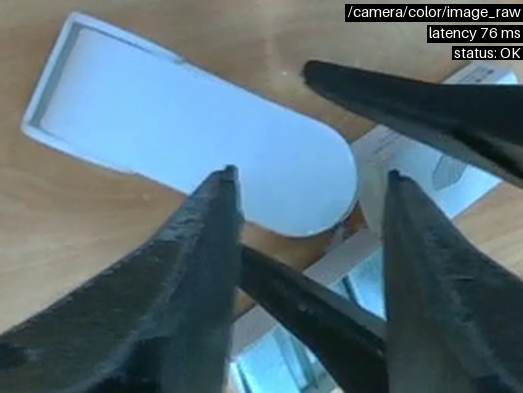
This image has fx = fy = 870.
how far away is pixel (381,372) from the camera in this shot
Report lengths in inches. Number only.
6.5
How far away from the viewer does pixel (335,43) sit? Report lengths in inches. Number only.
9.1
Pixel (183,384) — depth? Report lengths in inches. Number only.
3.1
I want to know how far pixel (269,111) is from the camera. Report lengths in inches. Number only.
6.4
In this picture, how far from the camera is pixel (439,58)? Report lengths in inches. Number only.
9.9
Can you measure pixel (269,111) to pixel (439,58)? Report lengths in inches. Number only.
4.1
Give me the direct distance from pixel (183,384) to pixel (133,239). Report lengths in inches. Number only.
5.4
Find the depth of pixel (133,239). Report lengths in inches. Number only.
8.4
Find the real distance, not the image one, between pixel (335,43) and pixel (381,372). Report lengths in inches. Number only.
3.9
